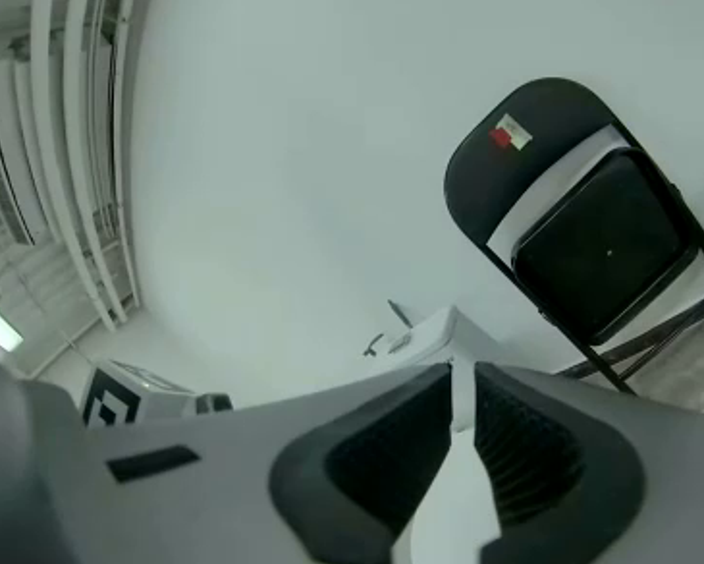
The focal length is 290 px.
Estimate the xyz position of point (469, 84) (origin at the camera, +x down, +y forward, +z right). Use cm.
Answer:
(-48.6, 56.7, 26.2)

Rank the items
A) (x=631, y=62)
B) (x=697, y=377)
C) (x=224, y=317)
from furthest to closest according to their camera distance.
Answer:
1. (x=224, y=317)
2. (x=697, y=377)
3. (x=631, y=62)

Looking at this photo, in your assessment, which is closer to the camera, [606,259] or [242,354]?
[606,259]

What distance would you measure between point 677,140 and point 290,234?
4.408 feet

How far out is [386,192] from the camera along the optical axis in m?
0.879

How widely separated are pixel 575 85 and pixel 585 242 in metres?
0.378

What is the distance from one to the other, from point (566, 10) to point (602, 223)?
52.2 cm

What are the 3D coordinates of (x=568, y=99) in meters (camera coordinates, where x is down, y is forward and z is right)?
(-0.392, 0.426, 0.446)

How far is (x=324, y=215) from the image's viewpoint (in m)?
1.067

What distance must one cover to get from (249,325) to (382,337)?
1.000 metres

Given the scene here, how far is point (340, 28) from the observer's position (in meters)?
0.646

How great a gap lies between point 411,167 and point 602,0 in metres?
0.664

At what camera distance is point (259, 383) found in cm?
227.2

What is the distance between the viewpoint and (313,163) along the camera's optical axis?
0.961m

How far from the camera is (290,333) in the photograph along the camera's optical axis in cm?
169.7

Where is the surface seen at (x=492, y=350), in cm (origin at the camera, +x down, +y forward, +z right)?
(19.2, 70.3, 35.2)

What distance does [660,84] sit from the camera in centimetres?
30.4

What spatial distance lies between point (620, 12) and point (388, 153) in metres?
0.717

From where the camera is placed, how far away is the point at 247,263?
151.7 centimetres

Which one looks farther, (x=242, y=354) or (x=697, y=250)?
(x=242, y=354)

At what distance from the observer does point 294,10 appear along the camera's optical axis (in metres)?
0.681

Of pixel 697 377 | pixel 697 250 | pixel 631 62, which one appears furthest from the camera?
pixel 697 377

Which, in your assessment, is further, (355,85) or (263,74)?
(263,74)
